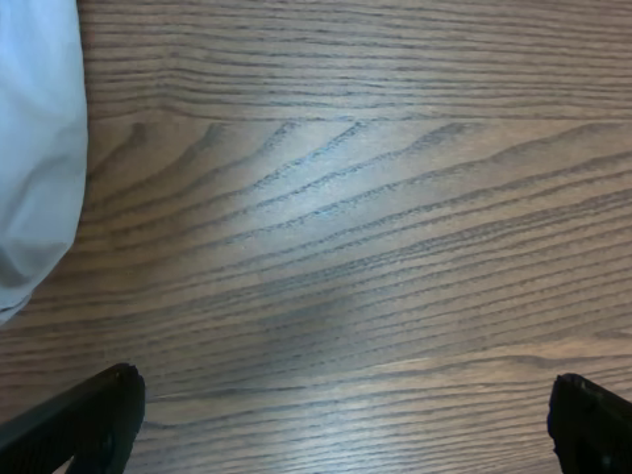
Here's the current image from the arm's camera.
Of the surface at (46, 30) and the surface at (207, 403), the lower depth value goes to the surface at (46, 30).
The actual distance between the surface at (46, 30) and the surface at (103, 356) is close to thirteen centimetres.
Between the surface at (489, 202) and the surface at (108, 86), the one lying at greater depth is the surface at (489, 202).
Looking through the camera, the surface at (153, 427) is about twenty centimetres away.
The surface at (103, 356) is at a depth of nineteen centimetres.
The distance separating the surface at (153, 427) and the surface at (232, 191) is roughly eleven centimetres.
